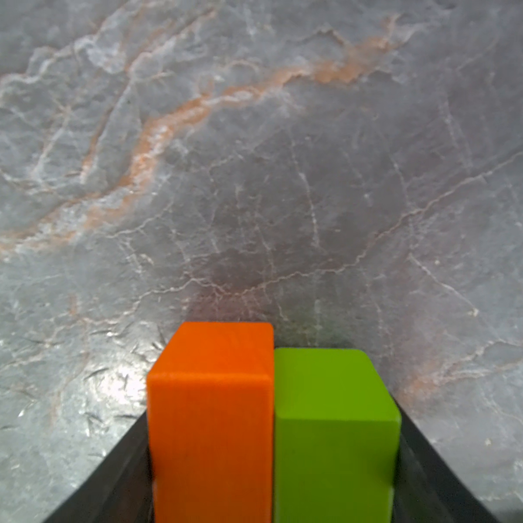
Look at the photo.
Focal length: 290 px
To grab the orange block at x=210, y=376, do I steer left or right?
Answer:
left
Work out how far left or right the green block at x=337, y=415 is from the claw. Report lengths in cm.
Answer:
1.3 to the right
